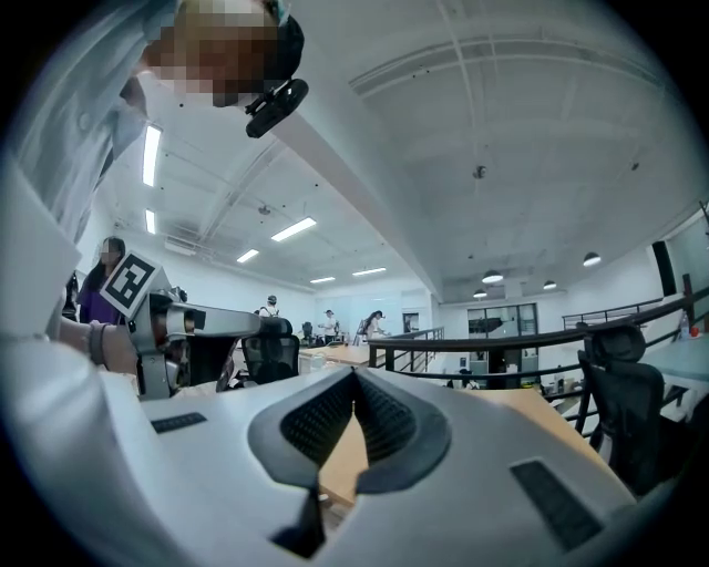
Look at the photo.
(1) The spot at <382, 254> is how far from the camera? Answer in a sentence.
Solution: The spot at <382, 254> sits about 5.83 metres away.
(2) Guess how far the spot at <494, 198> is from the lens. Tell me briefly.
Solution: Around 2.68 metres.
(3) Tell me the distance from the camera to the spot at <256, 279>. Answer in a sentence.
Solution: Its depth is about 5.58 metres.
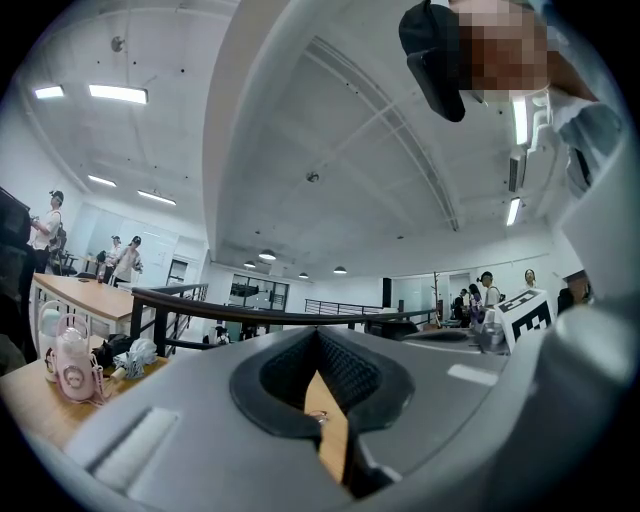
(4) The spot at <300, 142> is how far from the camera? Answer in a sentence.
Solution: The spot at <300, 142> sits about 2.29 metres away.
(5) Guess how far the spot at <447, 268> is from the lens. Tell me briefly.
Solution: Around 4.02 metres.
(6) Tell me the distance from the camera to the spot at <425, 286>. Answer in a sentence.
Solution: Its depth is about 5.33 metres.
